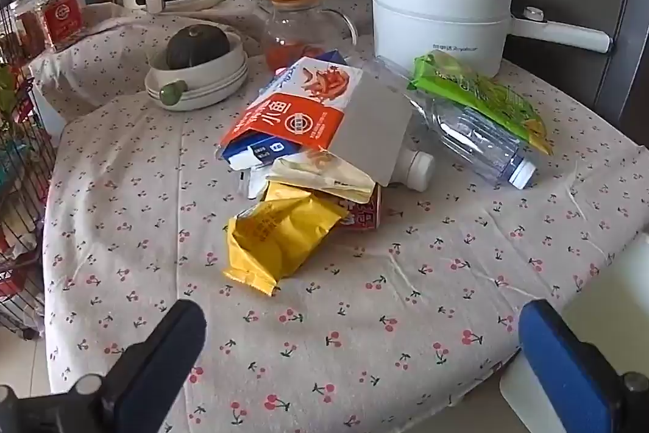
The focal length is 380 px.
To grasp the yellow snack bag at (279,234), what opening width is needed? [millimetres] about 63 millimetres
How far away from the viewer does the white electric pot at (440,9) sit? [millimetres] about 449 millimetres
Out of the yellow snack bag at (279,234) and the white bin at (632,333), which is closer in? the yellow snack bag
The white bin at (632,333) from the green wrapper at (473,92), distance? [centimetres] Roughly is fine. about 44 centimetres
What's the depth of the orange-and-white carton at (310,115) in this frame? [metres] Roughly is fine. about 0.33 metres
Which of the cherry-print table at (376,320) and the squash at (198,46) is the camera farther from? the squash
